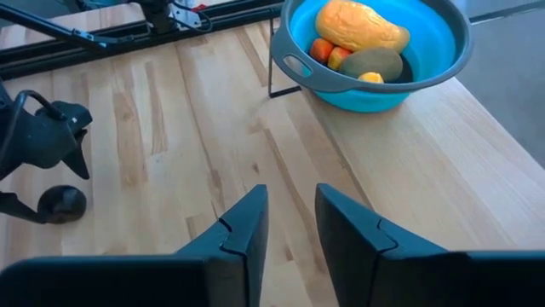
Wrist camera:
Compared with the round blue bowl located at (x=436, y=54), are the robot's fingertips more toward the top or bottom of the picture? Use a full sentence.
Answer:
The robot's fingertips are nearer the bottom of the picture than the round blue bowl located at (x=436, y=54).
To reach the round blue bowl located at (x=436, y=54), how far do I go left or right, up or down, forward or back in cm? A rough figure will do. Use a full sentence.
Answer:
The three-part move needed to put the fingertips on the round blue bowl located at (x=436, y=54) is 18 cm right, 5 cm up and 24 cm forward.
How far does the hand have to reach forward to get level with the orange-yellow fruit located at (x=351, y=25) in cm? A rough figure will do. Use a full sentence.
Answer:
The forward offset of the orange-yellow fruit located at (x=351, y=25) from the gripper's fingertips along the gripper's pointing direction is 26 cm.
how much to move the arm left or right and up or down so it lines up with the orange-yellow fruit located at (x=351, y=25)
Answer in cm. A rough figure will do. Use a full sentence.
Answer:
For a straight-on approach to the orange-yellow fruit located at (x=351, y=25), shift the end effector 8 cm right and 8 cm up.
